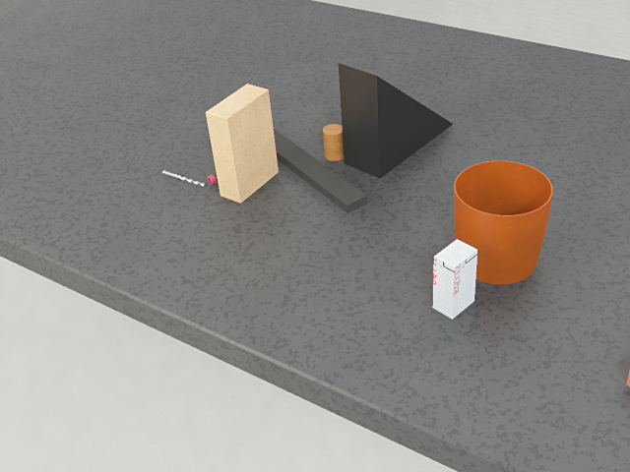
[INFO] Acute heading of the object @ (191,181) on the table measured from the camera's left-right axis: 32 deg
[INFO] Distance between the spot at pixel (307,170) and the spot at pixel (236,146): 83 mm
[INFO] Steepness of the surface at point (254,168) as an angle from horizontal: 90 deg
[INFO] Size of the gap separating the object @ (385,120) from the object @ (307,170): 23 mm
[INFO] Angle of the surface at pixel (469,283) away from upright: 0 deg
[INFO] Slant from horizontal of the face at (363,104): 90 deg
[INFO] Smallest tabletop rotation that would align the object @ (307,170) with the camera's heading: 31 deg
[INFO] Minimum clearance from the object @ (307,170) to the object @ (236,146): 12 mm
